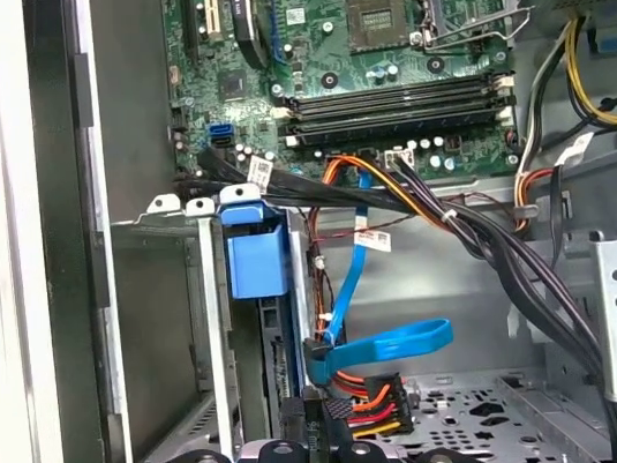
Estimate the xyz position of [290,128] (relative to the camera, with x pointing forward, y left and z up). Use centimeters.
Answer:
(32.3, 1.3, 7.2)

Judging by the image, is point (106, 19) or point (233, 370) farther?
point (106, 19)

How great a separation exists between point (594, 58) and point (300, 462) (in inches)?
13.95

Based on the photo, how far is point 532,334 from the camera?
0.920 feet

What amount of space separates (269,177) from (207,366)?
16.7 centimetres

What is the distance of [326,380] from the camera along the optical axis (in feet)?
0.499

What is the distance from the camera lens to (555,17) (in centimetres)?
31.0

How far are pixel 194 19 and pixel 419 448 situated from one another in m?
0.328

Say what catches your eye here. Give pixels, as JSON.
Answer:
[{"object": "blue data cable", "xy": [381, 340]}]

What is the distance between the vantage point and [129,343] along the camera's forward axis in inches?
9.24

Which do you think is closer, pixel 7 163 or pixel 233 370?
pixel 233 370

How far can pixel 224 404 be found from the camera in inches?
7.72

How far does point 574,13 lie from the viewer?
0.308 metres

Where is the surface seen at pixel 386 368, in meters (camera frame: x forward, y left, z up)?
(0.345, -0.059, -0.104)

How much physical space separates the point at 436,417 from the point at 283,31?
288 millimetres

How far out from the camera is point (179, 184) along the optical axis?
0.307 meters

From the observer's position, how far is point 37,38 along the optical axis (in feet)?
0.615
